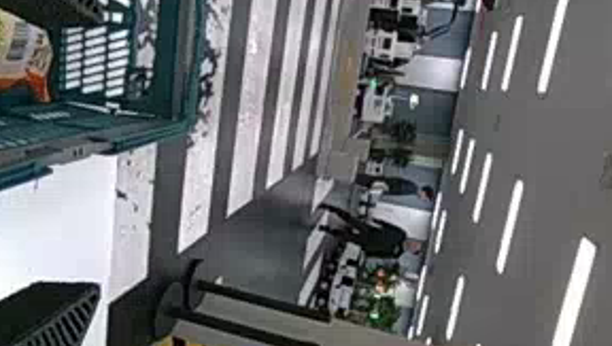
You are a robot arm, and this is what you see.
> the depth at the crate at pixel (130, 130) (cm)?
35.2 cm or so.
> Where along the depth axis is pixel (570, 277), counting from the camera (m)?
4.150 m or so.
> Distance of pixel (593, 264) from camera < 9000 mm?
yep
